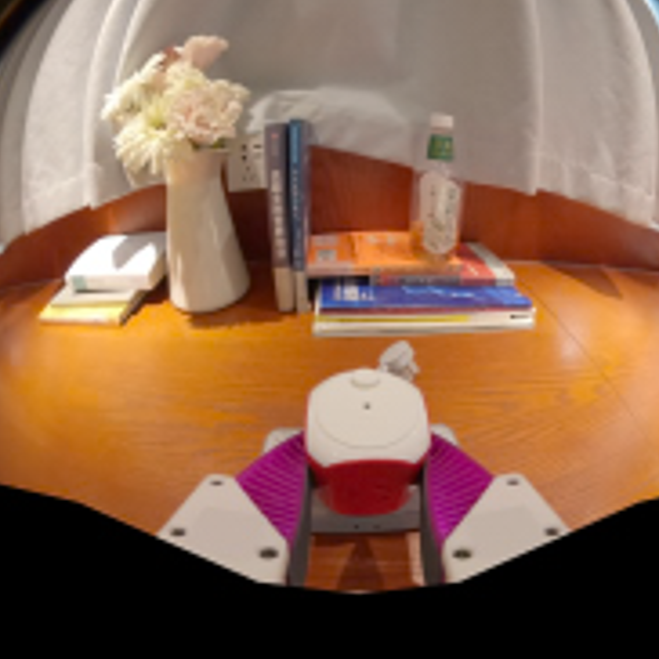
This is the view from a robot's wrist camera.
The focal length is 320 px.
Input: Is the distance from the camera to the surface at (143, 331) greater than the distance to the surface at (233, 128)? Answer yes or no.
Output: yes
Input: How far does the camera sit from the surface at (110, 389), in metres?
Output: 0.297 metres
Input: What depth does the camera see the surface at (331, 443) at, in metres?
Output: 0.115 metres
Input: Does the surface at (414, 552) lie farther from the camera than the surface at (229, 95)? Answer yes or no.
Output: no
